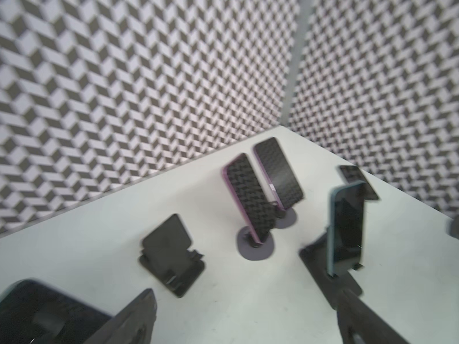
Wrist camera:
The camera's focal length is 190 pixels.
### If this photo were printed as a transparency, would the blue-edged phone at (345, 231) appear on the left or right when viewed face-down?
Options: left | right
left

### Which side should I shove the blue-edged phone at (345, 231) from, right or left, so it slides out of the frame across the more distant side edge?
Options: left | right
right

